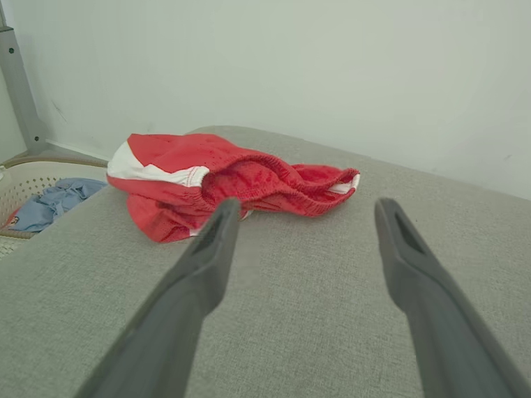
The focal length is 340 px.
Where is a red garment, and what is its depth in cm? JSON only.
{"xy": [178, 173], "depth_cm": 30.1}
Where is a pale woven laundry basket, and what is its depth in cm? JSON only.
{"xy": [29, 174], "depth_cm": 72.0}
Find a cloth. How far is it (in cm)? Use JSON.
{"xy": [48, 204], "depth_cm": 66.0}
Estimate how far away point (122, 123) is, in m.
0.81
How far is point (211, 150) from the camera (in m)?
0.33
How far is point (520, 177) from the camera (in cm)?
62.3
